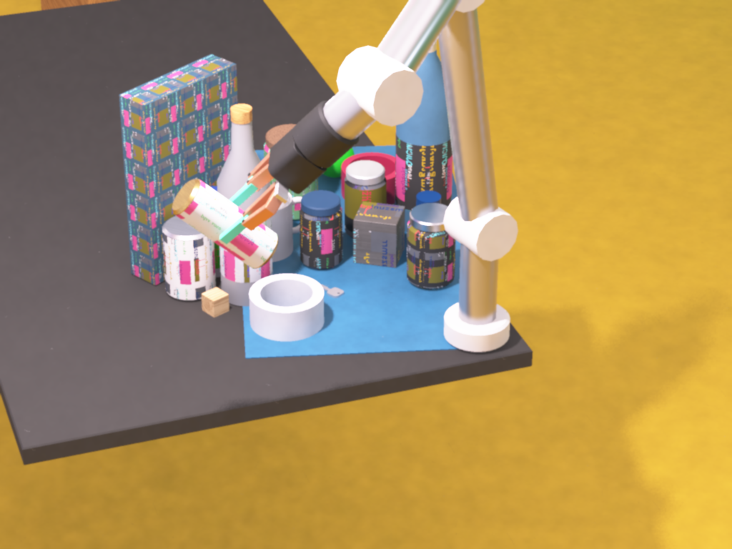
- Give the depth of point (133,215) relative to the camera.
- 9.4ft
- The can at (219,219) nearer to the lens than the jar at (429,248)? Answer yes or no.
- yes
- Depth reading at the box at (379,234)?
- 9.5ft
- Taking depth into account, what's the distance between the box at (379,234) and the can at (219,219)?
- 1.8ft
